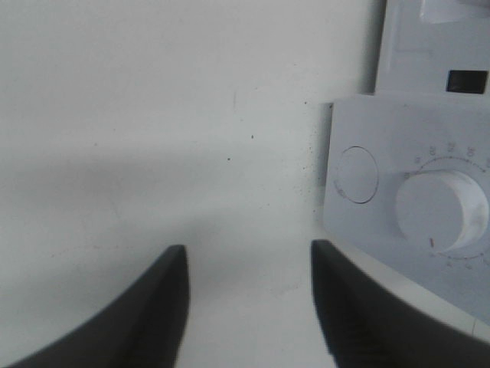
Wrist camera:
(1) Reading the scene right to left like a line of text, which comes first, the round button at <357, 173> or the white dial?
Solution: the white dial
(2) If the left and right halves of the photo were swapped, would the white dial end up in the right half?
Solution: no
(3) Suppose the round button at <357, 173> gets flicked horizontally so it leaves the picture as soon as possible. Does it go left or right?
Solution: right
